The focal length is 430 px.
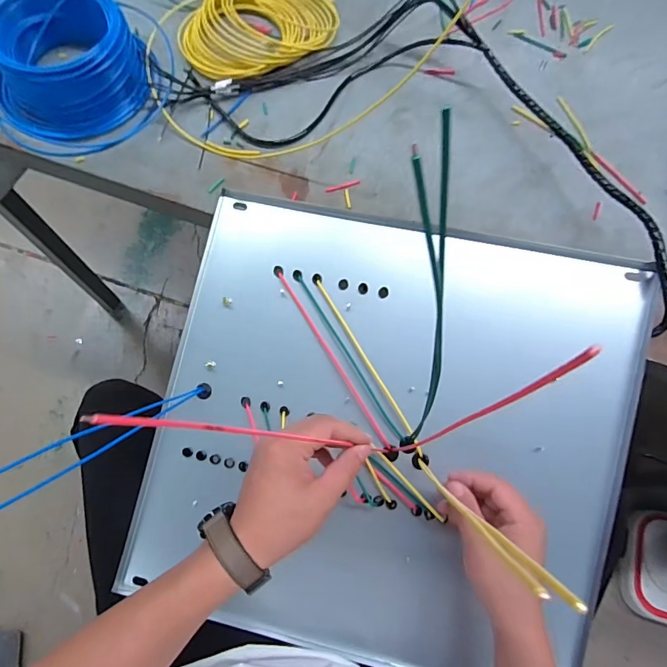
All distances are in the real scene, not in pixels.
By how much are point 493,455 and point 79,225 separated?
131.8 cm

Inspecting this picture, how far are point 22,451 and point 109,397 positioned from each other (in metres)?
0.714

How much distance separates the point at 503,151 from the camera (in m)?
0.624

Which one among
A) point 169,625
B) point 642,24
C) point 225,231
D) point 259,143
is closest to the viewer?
point 169,625

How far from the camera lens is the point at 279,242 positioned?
22.13 inches

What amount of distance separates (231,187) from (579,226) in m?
0.454

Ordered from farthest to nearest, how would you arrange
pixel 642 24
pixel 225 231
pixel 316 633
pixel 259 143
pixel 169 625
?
1. pixel 642 24
2. pixel 259 143
3. pixel 225 231
4. pixel 316 633
5. pixel 169 625

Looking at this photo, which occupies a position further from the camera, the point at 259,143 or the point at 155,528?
the point at 259,143

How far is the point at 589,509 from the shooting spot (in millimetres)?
463

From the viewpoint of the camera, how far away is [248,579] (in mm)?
313

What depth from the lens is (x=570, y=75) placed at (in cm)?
69.4

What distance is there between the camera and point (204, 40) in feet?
2.163

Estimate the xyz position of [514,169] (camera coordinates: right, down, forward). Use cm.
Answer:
(23.6, -21.0, 61.2)

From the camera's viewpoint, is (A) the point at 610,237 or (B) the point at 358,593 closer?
(B) the point at 358,593

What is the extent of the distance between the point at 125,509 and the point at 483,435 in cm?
43.7

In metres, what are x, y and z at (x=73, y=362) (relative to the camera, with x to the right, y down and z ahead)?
(-0.692, 0.082, 1.107)

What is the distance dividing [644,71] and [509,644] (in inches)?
30.87

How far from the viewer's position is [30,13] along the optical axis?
2.013ft

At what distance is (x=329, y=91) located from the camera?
0.667 meters

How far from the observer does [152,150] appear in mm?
609

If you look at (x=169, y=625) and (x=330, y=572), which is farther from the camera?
(x=330, y=572)

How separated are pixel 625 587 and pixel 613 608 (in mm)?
61

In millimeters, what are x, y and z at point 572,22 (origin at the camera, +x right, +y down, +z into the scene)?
(353, -455, 727)
